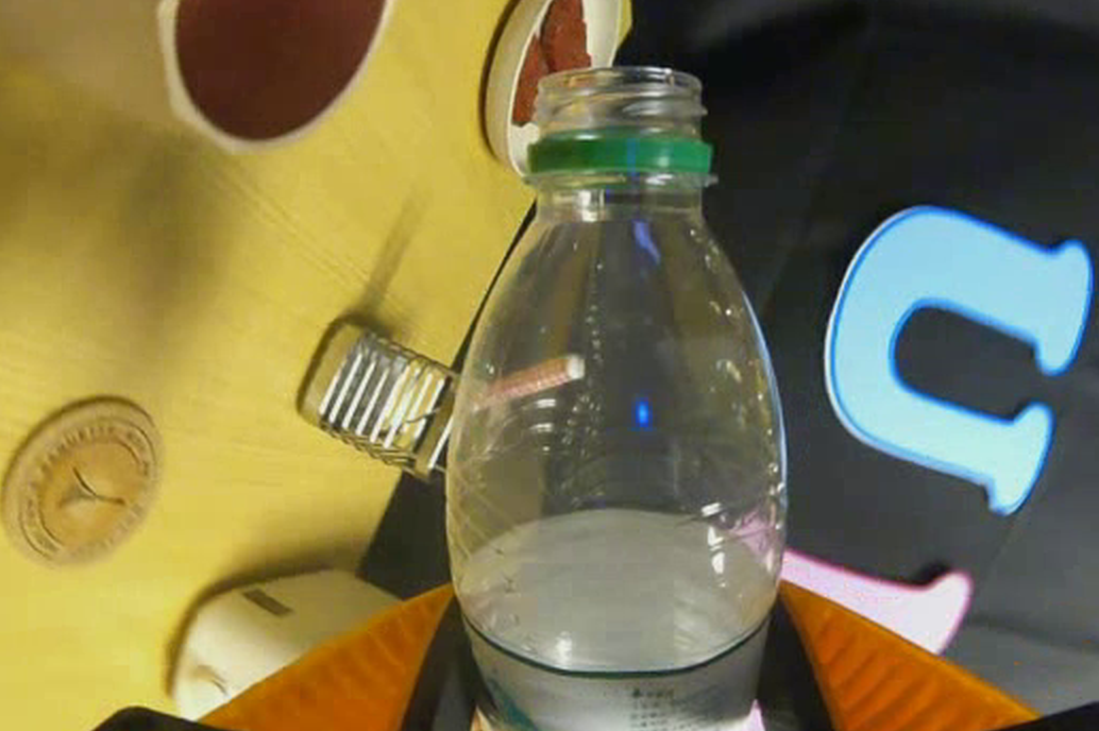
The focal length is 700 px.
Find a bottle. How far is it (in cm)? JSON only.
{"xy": [619, 419], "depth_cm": 10.0}
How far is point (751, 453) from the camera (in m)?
0.106
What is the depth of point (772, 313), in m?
0.697
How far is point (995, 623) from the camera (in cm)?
60.1
